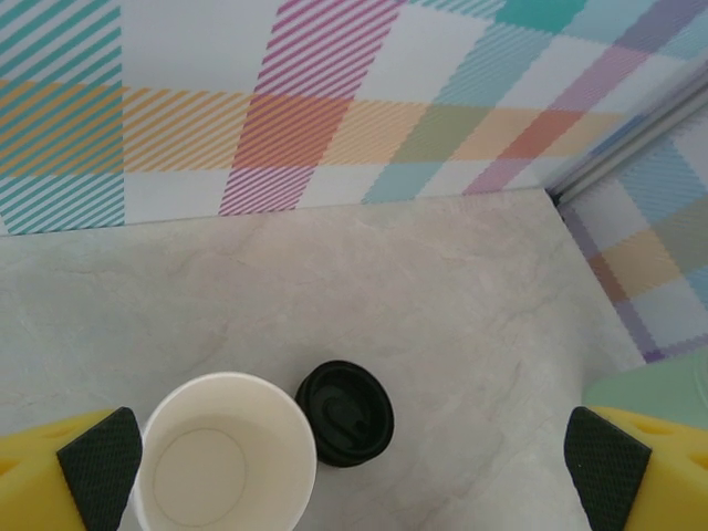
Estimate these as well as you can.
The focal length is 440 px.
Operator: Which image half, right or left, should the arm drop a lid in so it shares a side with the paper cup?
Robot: left
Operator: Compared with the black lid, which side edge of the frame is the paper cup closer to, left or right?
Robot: left
